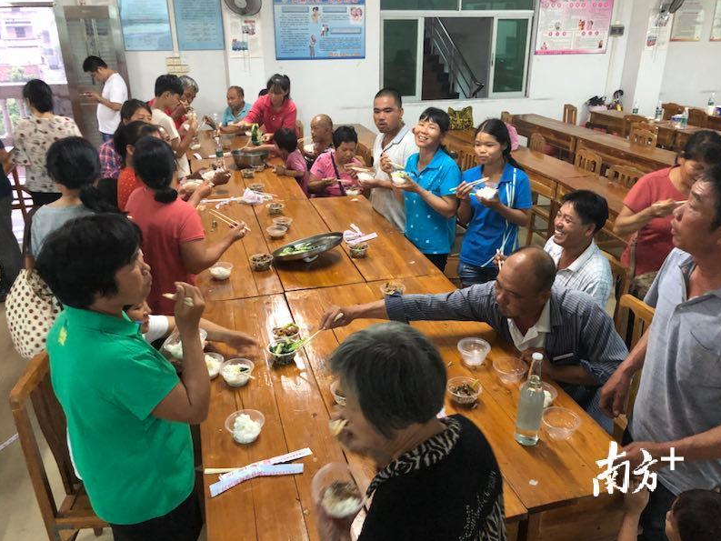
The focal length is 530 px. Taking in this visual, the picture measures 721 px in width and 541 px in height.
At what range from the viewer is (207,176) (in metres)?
4.40

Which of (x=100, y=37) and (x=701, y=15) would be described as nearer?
(x=100, y=37)

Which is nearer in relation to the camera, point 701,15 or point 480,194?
point 480,194

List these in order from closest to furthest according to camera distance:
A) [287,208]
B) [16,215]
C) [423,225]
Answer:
[423,225] < [287,208] < [16,215]

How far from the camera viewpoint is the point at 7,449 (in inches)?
120

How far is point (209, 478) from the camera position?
1579 millimetres

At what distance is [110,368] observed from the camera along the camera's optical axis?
4.41ft

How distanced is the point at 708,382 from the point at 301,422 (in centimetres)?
125

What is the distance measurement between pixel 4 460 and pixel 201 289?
59.7 inches

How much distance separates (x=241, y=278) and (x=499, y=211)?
1508mm

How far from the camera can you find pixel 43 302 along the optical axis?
7.50 ft

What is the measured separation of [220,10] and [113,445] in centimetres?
723

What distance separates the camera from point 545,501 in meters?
1.48

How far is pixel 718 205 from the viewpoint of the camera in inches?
59.4

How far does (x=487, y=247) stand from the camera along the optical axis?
3.21 m

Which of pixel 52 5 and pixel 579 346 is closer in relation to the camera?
pixel 579 346

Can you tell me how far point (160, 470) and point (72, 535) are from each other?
94 cm

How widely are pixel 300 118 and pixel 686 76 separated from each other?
681cm

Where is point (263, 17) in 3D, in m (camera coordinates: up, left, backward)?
(3.55, 1.37, -7.49)

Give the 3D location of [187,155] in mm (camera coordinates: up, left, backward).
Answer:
(1282, 1919, -5930)

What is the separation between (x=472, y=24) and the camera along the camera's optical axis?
8971 millimetres

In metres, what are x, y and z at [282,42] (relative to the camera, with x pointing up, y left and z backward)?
(3.28, 1.13, -7.68)

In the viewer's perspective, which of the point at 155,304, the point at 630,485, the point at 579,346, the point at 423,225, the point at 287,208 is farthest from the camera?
the point at 287,208
